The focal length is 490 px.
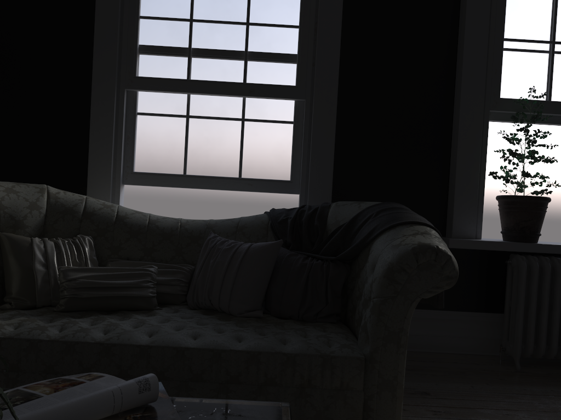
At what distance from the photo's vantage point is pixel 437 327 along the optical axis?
12.6 feet

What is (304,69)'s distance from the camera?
12.1 feet

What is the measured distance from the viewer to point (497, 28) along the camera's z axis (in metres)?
3.69

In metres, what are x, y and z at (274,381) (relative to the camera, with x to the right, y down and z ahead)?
(-0.03, 0.72, 2.17)

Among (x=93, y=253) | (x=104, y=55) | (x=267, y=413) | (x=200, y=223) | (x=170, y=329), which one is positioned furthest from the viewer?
(x=104, y=55)

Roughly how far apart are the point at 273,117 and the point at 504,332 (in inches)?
94.5

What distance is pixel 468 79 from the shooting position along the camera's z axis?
3.67m

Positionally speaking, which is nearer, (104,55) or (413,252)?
(413,252)

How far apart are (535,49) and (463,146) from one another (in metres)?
0.94

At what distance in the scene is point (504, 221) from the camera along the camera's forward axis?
3.65 metres

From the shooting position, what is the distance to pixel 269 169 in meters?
3.77

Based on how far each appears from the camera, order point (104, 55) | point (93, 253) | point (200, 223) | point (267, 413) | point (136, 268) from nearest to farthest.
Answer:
point (267, 413) < point (136, 268) < point (93, 253) < point (200, 223) < point (104, 55)

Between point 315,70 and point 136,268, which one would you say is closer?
point 136,268

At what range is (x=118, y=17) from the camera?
11.9 ft

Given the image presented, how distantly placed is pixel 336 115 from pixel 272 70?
60 cm

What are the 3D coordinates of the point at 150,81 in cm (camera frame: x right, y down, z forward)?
(-98, -105, 366)

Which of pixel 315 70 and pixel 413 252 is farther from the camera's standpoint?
pixel 315 70

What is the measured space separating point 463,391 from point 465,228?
1.25 metres

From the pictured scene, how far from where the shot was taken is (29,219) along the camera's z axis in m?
2.91

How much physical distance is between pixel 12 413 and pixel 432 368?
317cm

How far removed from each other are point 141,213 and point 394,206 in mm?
1669

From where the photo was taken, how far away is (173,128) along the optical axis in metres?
3.75

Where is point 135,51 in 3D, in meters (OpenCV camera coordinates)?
(-1.09, -1.27, 3.66)
